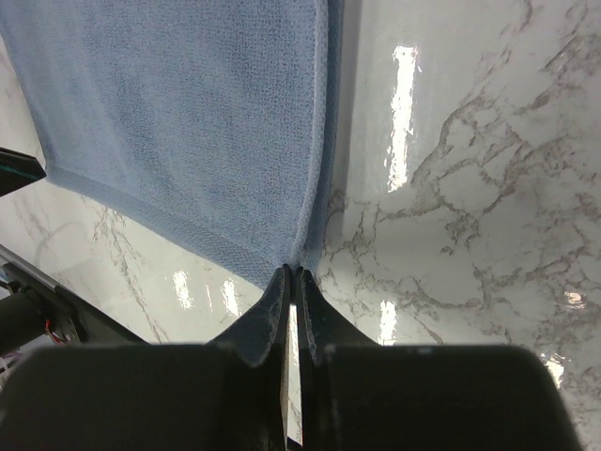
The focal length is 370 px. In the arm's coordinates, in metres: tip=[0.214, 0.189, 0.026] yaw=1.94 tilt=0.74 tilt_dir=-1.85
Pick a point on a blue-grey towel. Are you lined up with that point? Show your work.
Blue-grey towel: at (184, 113)
Where the gripper would land if lowered straight down: (315, 261)
Gap right in the picture ≈ -0.070 m
Gap up in the picture ≈ 0.058 m
Picture right, in the arm's axes = (cos(yaw), sin(yaw)) = (cos(1.94), sin(1.94)) = (-0.361, 0.933)
Picture up, in the arm's axes = (-sin(yaw), cos(yaw)) = (-0.933, -0.361)
Move = gap right × picture right + gap up × picture up = -0.070 × (-0.361, 0.933) + 0.058 × (-0.933, -0.361) = (-0.029, -0.086) m
New position = tip + move = (0.214, 0.189) + (-0.029, -0.086) = (0.185, 0.103) m
Distance to move = √((-0.029)² + (-0.086)²) = 0.091 m
Lined up (within 0.02 m)? 0.091 ≥ 0.02, so no
